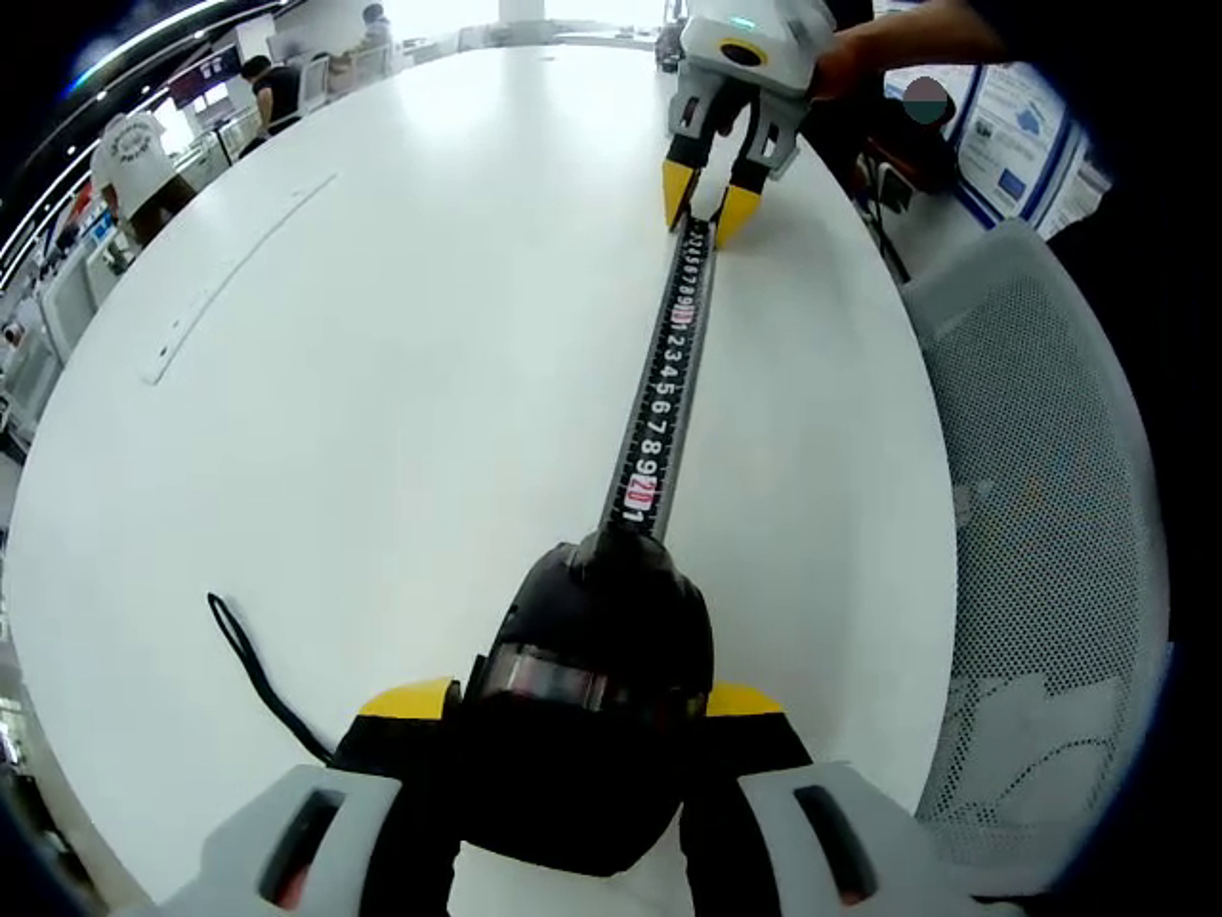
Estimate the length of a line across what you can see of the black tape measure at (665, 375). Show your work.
Real size ≈ 2.3 cm
Edge pixels: (645, 370), (693, 382)
Size in the image = √((693 − 645)² + (382 − 370)²) = 49 px
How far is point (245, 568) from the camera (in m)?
0.142
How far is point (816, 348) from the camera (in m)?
0.204
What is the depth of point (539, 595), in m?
0.087
